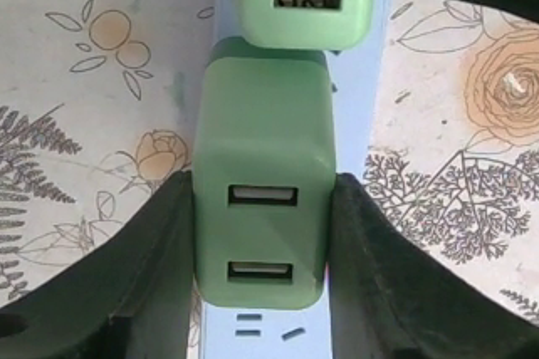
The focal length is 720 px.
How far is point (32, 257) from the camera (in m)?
0.240
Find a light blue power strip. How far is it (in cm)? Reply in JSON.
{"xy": [279, 354], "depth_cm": 23.1}
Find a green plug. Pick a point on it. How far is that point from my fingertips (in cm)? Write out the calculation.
Where the fingertips would meet: at (265, 186), depth ≈ 14.9 cm
Green plug: at (264, 145), depth ≈ 12.5 cm
Ahead = object depth - fingertip depth = 12.5 - 14.9 = -2.4 cm
Right of the fingertips ≈ 0.0 cm
Down from the fingertips ≈ -1.0 cm
Straight-line distance = sqrt(ahead^2 + right^2 + down^2) = sqrt((-2.4)^2 + 0.0^2 + (-1.0)^2) = 2.6 cm
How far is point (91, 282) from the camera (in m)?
0.088
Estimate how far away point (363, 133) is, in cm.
19.8
